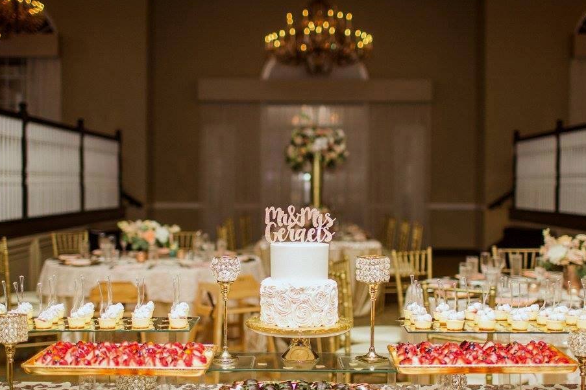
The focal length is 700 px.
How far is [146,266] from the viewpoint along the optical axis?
231 inches

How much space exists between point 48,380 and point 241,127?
8266 millimetres

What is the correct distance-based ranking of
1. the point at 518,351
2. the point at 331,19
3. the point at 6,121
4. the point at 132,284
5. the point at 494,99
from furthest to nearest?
the point at 494,99 → the point at 331,19 → the point at 6,121 → the point at 132,284 → the point at 518,351

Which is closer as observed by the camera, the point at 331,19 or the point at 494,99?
the point at 331,19

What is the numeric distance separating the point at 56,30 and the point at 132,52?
50.1 inches

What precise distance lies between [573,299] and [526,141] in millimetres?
6872

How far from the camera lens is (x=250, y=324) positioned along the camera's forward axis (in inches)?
109

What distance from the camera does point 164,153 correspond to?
12.2 meters

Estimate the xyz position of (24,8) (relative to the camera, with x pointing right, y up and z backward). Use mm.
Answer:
(-3475, 2411, -9196)

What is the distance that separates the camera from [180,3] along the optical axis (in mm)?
12093

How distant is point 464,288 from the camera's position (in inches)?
179

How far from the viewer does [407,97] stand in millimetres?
11896

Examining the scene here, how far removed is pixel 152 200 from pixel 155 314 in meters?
6.82

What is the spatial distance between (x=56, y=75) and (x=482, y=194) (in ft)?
23.9

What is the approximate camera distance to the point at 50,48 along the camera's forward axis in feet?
37.4

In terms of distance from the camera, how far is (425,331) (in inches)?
106

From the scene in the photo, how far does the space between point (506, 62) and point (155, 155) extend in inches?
238

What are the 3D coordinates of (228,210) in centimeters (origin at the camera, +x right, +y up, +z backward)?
(-112, -28, -1218)

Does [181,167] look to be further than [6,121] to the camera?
Yes

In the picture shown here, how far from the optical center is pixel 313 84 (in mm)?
11848

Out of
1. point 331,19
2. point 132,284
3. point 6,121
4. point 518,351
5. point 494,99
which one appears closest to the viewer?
point 518,351

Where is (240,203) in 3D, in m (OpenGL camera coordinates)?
(-0.91, -0.14, -12.19)

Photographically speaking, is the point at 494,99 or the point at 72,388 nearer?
the point at 72,388
